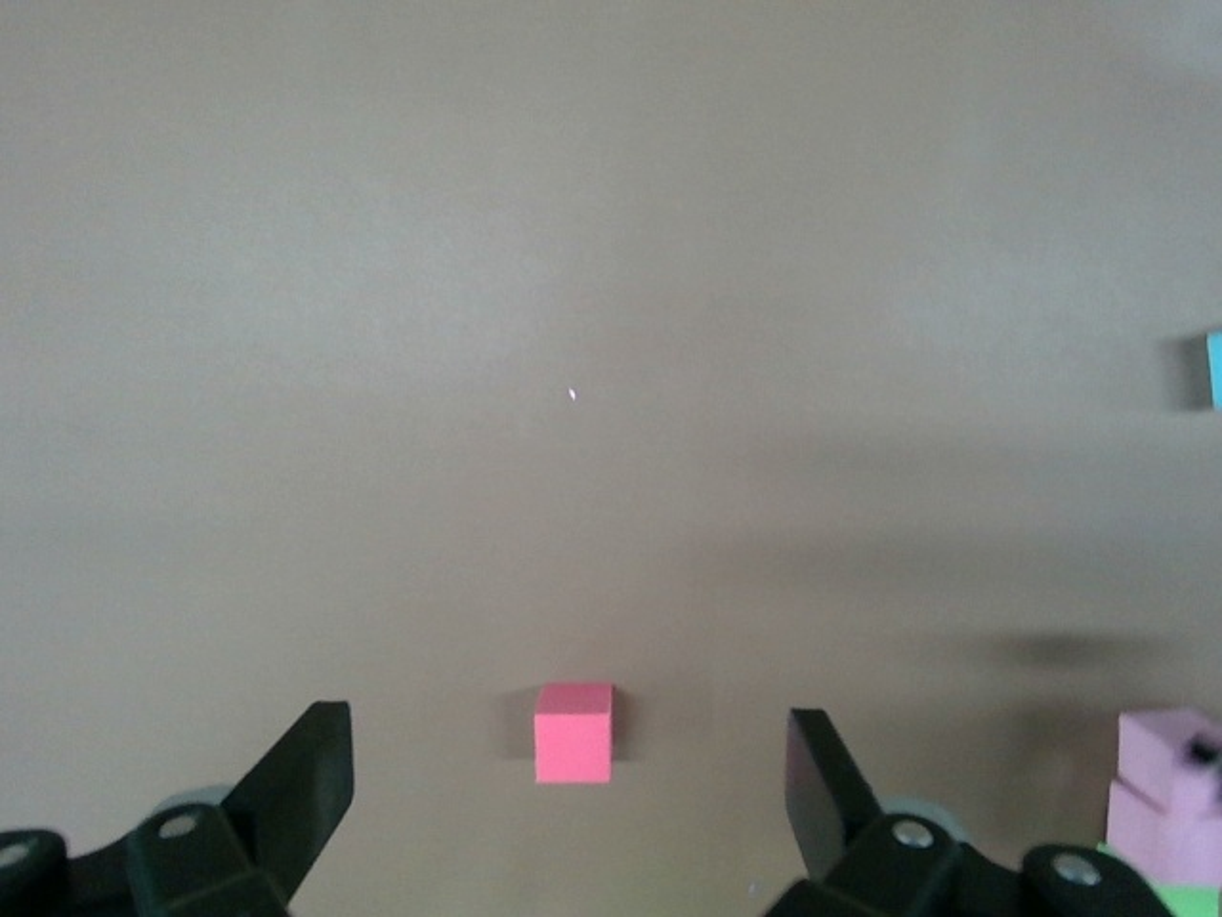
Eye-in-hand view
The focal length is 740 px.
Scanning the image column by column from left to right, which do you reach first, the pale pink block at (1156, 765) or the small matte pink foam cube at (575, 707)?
The small matte pink foam cube.
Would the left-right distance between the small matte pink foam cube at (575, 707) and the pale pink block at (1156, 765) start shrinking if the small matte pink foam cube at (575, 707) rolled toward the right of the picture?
Yes.
